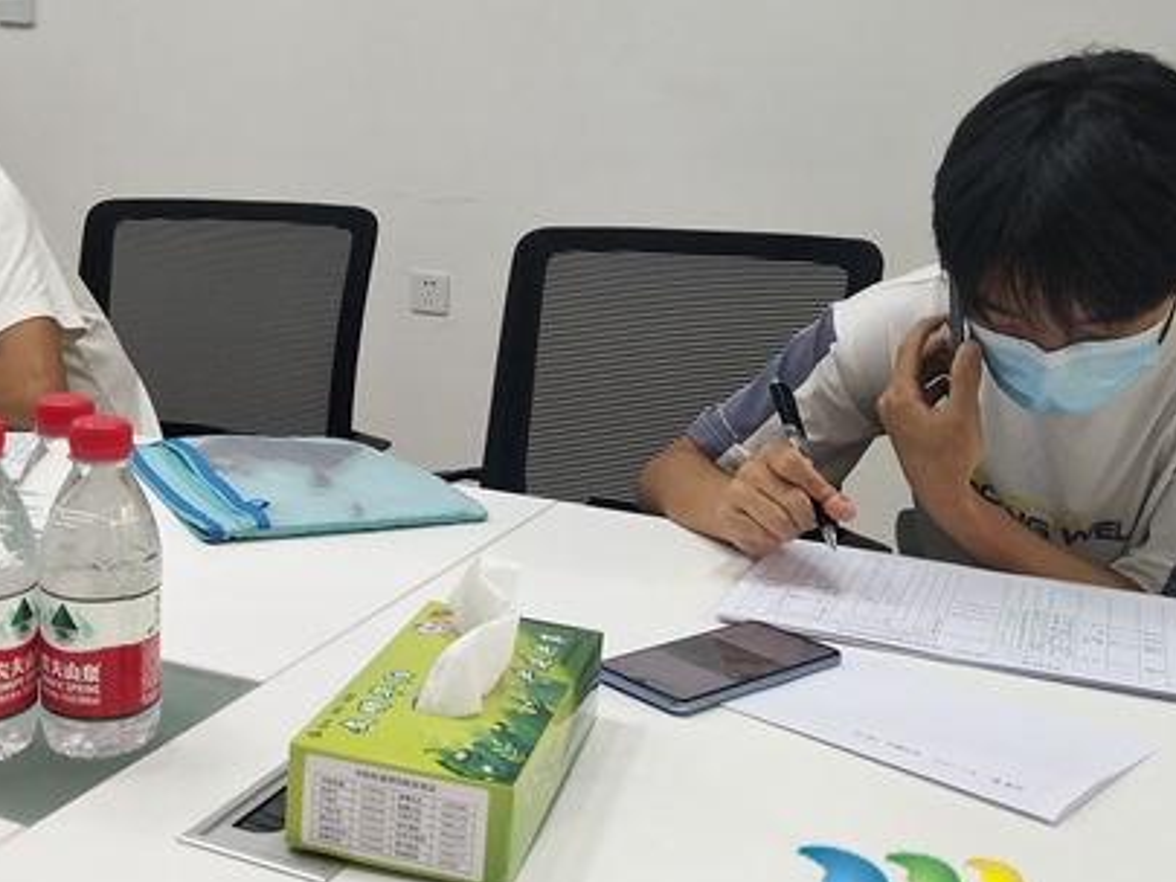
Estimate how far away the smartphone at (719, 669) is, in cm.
85.1
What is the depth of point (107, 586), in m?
0.682
